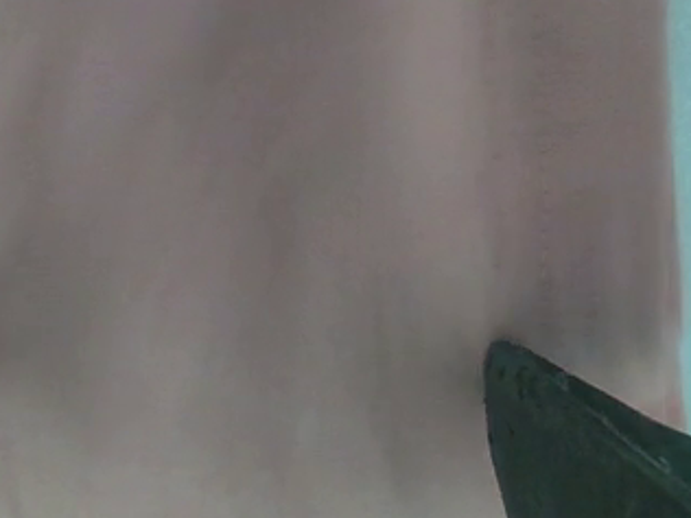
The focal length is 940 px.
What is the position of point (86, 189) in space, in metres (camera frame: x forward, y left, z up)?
(0.145, 0.041, 0.011)

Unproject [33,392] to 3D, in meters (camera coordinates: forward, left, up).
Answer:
(0.156, 0.053, -0.023)

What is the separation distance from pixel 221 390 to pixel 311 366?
0.016 metres

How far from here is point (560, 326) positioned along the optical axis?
0.500 ft

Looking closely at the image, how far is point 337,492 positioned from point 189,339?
3.7 centimetres

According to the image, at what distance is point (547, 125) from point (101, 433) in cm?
8.9

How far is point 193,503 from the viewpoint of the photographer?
0.536 feet

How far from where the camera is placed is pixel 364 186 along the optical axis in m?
0.145

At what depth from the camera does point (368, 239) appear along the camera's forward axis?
0.148 metres

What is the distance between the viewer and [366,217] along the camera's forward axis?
0.146 meters

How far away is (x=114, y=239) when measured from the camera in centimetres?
14.7

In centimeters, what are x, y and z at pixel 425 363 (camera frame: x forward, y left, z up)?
(15.5, -1.3, -1.7)

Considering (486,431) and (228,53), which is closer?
(228,53)

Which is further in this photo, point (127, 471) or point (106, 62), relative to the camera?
point (127, 471)

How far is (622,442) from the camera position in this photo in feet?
0.340

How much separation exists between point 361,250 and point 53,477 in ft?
0.224

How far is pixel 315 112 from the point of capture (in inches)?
5.56

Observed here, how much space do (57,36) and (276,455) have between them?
7.7 centimetres

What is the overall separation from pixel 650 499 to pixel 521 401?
0.151 ft

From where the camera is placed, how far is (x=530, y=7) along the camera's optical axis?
0.136 m
